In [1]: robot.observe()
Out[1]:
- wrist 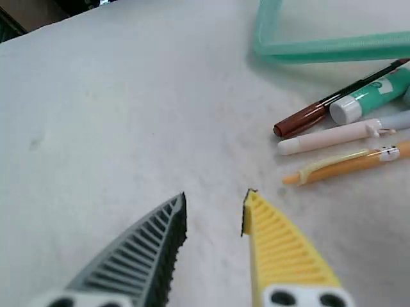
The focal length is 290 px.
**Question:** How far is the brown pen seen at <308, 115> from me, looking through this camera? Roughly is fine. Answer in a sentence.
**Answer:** In this image, the depth of the brown pen seen at <308, 115> is roughly 216 mm.

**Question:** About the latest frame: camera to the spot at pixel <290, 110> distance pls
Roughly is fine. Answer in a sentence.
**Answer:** Looking through the camera, the spot at pixel <290, 110> is about 238 mm away.

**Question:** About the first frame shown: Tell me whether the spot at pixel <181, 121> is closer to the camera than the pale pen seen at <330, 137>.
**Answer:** No

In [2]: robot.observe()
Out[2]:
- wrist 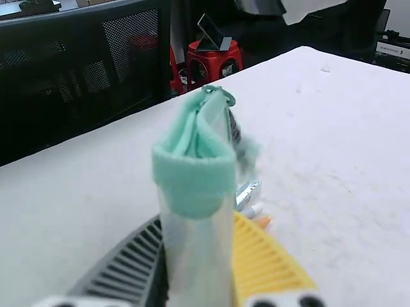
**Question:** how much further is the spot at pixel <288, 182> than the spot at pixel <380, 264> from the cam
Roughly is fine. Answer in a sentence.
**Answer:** Depth-wise, the spot at pixel <288, 182> exceeds the spot at pixel <380, 264> by 99 mm.

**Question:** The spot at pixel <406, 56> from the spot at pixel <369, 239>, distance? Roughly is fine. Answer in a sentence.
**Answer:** The estimated distance from the spot at pixel <369, 239> to the spot at pixel <406, 56> is 1956 mm.

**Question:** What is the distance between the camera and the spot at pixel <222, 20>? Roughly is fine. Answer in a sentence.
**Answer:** From the lens, the spot at pixel <222, 20> is about 1967 mm away.

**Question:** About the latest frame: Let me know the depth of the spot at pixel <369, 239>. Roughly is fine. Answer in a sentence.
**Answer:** From where the picture was taken, the spot at pixel <369, 239> is about 296 mm away.

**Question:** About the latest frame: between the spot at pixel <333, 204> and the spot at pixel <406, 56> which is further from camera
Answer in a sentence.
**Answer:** Between the spot at pixel <333, 204> and the spot at pixel <406, 56>, the one lying at greater depth is the spot at pixel <406, 56>.

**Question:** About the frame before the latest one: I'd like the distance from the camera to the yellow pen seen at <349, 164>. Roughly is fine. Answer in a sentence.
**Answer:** Relative to the camera, the yellow pen seen at <349, 164> sits at a depth of 190 mm.

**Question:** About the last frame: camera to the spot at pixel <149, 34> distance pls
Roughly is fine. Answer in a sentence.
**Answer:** Looking through the camera, the spot at pixel <149, 34> is about 592 mm away.

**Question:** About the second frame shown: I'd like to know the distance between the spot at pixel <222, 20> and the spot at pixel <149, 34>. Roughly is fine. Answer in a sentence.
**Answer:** The 3D distance between the spot at pixel <222, 20> and the spot at pixel <149, 34> comes to 1542 mm.

